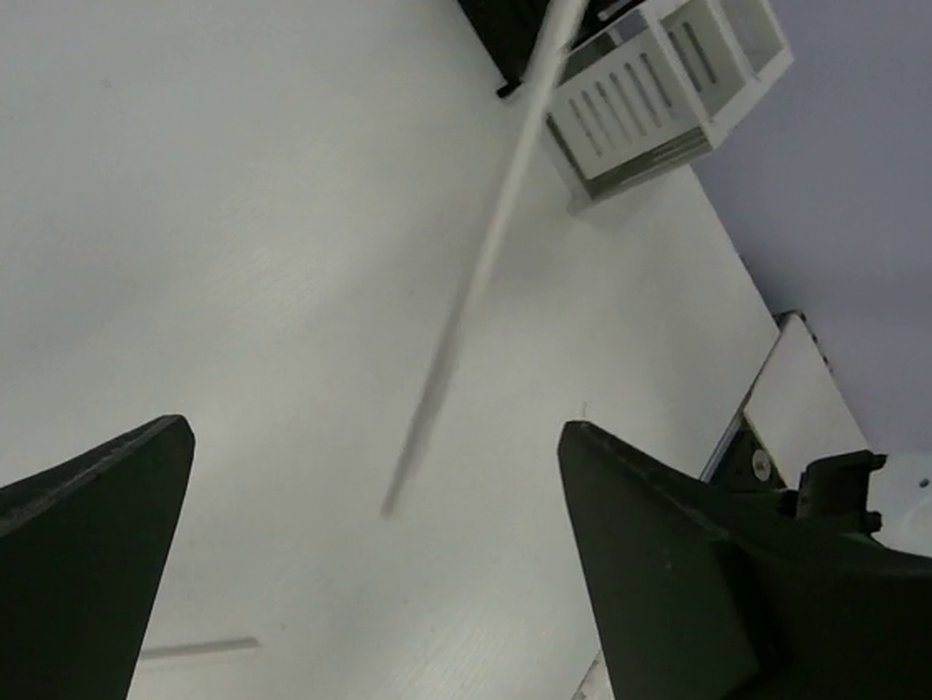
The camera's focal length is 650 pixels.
does the gripper need to shift right to line up with the pale stick near 496,249
True or false?
True
how far till the fingertips are even with the pale stick near 496,249
Answer in mm. Reply in plain English.
281 mm forward.
What forward distance along the approach axis separates the fingertips from the containers near 655,93? Answer in mm. Reply in plain English.
Roughly 337 mm ahead of the tips.
Work out how far left or right the containers near 655,93 is from the claw. Answer in mm. Reply in plain English.
178 mm right or so.
